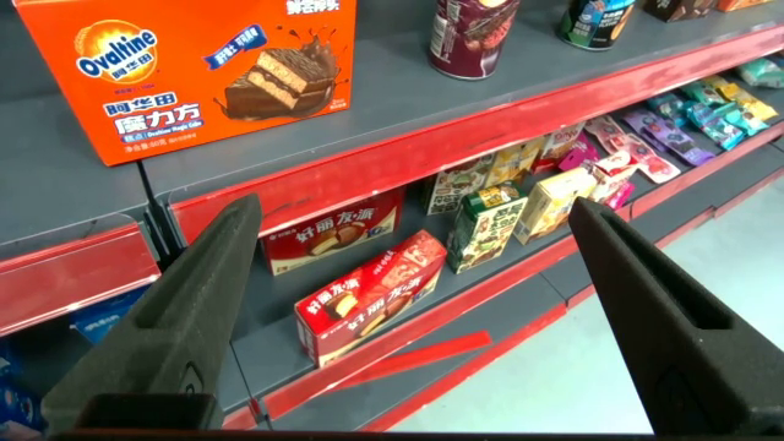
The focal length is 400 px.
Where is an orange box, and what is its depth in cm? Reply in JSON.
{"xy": [184, 74], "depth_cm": 23.4}
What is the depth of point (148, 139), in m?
0.25
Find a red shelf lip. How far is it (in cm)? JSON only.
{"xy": [58, 279], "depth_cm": 22.2}
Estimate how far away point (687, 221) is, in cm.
126.8
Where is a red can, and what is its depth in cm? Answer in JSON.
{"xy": [472, 25], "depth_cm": 32.5}
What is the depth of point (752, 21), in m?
0.54
